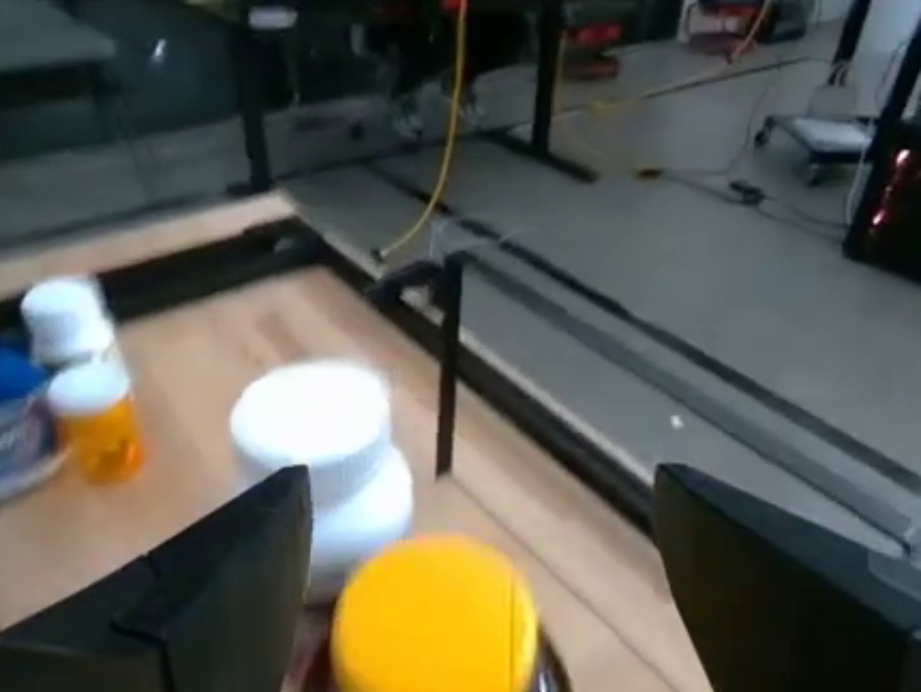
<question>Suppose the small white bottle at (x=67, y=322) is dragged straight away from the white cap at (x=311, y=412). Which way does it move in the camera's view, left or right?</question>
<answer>left</answer>
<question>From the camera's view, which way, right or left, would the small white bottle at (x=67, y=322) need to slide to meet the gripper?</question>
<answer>right</answer>
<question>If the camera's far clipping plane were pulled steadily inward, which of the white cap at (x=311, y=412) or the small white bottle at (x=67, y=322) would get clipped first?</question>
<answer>the small white bottle</answer>
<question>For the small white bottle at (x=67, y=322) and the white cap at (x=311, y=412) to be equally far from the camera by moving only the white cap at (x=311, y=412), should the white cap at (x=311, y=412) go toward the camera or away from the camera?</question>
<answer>away from the camera</answer>
